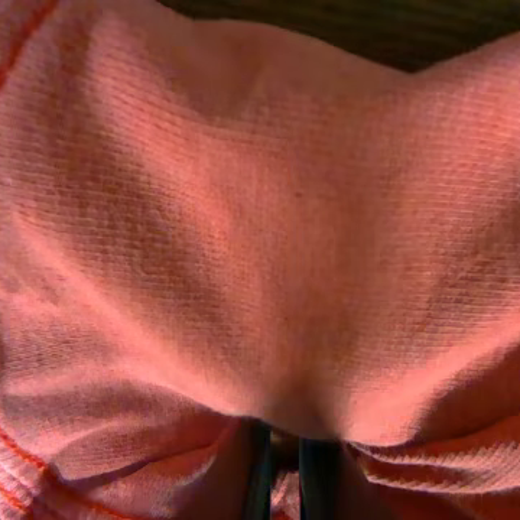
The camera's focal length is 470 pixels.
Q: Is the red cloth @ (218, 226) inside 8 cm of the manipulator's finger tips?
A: yes
